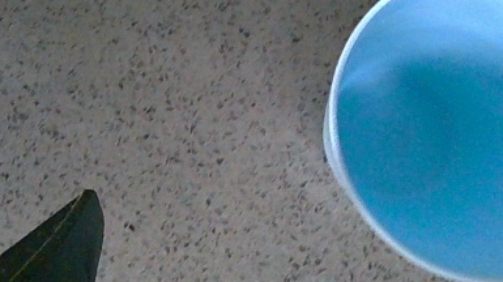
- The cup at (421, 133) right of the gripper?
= yes
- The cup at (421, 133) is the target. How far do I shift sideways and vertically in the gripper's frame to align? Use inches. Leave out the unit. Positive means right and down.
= (2.1, 1.7)
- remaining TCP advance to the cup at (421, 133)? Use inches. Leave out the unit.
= 3.7
